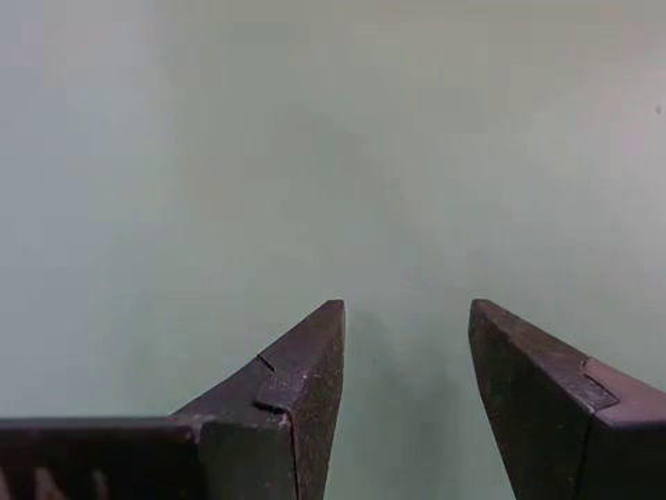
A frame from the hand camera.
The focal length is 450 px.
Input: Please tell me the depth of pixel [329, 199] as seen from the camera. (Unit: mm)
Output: 139 millimeters.
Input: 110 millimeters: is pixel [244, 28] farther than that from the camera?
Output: Yep.
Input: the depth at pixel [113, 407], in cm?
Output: 13.3 centimeters.
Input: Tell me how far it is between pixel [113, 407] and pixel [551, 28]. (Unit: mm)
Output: 177 millimeters.
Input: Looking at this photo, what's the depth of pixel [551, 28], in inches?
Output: 5.6 inches.
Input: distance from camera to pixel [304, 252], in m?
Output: 0.136 meters.
